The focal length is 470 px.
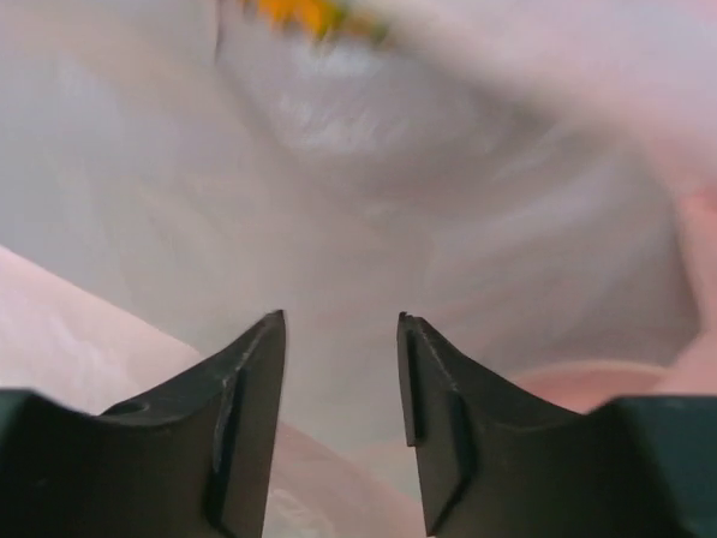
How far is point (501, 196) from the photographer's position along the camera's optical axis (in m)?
0.219

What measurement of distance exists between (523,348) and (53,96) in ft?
0.869

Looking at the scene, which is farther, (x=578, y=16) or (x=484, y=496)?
(x=578, y=16)

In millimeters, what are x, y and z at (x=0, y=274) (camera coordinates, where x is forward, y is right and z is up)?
(253, -196, -3)

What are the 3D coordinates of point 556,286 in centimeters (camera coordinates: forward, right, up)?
(22.5, 9.5, -0.8)

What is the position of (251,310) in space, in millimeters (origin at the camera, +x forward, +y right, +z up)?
(242, -55, -21)

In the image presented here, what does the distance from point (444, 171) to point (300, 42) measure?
0.088m

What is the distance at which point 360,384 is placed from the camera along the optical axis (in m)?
0.244

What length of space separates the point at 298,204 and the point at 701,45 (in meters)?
0.186

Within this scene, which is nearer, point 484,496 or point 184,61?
point 484,496

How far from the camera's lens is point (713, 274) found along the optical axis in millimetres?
214

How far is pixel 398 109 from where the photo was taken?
21.6 centimetres

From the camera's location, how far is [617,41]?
0.199 m

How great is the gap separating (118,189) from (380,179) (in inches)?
5.24

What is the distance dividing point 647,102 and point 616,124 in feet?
0.048

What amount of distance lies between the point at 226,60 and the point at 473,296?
16.2 centimetres

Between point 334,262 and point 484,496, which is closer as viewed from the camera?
point 484,496

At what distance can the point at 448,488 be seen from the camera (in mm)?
84

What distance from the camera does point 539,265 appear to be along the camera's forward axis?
224mm

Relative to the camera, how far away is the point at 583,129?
209mm

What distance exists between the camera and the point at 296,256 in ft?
0.768
